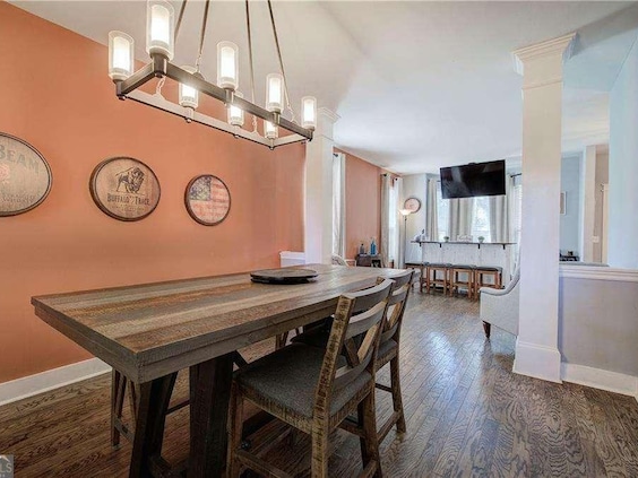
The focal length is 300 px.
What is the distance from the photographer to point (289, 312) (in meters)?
1.10

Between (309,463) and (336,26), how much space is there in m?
2.74

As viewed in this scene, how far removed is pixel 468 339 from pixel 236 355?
2781 millimetres

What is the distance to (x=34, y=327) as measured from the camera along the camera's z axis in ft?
6.61

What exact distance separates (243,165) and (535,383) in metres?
3.33

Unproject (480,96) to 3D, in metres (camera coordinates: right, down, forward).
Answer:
(1.75, -1.56, 3.40)

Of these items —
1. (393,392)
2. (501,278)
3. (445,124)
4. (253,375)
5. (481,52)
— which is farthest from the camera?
(501,278)

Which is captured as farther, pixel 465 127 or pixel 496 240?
pixel 496 240

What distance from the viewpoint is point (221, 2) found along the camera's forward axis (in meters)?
1.97

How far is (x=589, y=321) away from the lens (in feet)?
7.75

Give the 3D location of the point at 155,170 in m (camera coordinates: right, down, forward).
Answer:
(-1.46, -0.61, 2.62)

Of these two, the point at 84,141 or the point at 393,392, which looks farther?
the point at 84,141

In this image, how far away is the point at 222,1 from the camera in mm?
1962

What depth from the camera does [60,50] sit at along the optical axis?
2089 mm

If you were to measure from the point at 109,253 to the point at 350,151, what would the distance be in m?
4.43

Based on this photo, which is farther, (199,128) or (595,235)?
(595,235)

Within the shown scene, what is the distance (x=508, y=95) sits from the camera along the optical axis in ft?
11.1

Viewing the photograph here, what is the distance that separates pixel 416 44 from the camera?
244cm

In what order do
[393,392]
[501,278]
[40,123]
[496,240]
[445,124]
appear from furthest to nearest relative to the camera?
1. [496,240]
2. [501,278]
3. [445,124]
4. [40,123]
5. [393,392]

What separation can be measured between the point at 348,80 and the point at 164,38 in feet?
7.07

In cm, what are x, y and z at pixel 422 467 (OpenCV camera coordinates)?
(48, 108, 145)

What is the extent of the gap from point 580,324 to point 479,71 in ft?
7.57

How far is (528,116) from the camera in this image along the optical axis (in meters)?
2.47
